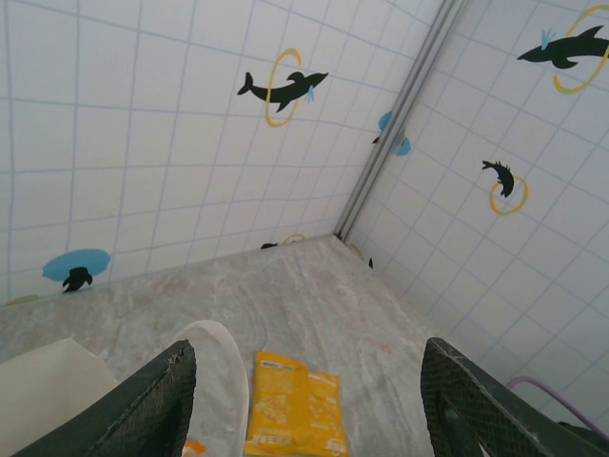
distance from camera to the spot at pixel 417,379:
645mm
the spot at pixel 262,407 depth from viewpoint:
478mm
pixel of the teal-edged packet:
not in frame
